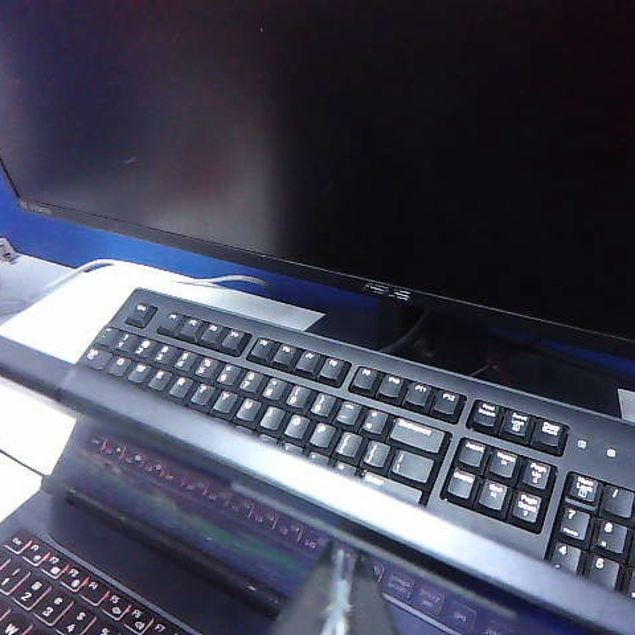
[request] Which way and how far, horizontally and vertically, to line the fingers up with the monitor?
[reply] 7.9 centimetres right, 0.4 centimetres up.
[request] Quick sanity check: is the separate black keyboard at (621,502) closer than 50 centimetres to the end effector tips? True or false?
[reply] True.
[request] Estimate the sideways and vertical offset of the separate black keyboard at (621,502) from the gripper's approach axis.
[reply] 12.4 centimetres right, 17.3 centimetres down.
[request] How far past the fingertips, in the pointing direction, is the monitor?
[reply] ~17.8 centimetres.
